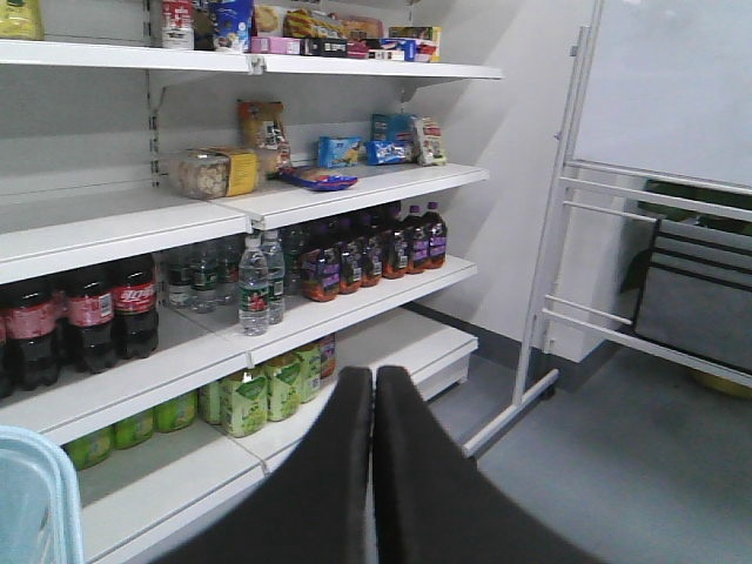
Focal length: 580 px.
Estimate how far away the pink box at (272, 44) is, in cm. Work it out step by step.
True size: about 9.8 cm
Edges: (252, 44), (300, 46)
Apparent size = sqrt((300 - 252)^2 + (46 - 44)^2) = 48 px
Depth = focal length * true size / apparent size = 580 * 9.8 / 48 = 118.4 cm
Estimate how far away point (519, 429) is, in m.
1.750
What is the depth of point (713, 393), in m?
2.063
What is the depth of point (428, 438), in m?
0.088
